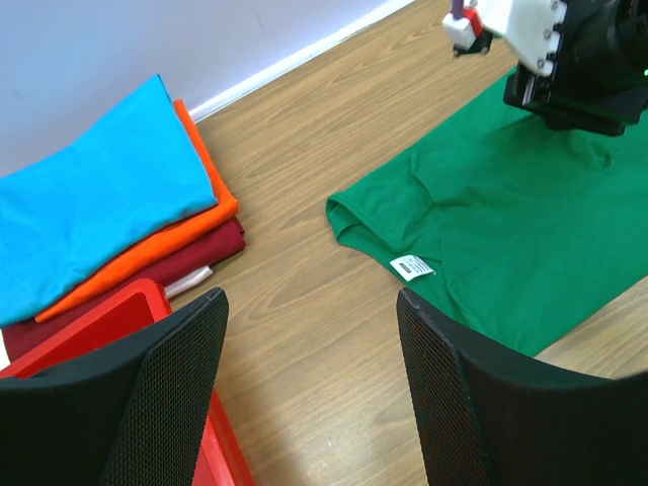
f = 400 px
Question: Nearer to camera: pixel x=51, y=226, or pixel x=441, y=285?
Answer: Pixel x=441, y=285

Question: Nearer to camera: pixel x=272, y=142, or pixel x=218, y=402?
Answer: Pixel x=218, y=402

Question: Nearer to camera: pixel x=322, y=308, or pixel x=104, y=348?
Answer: Pixel x=104, y=348

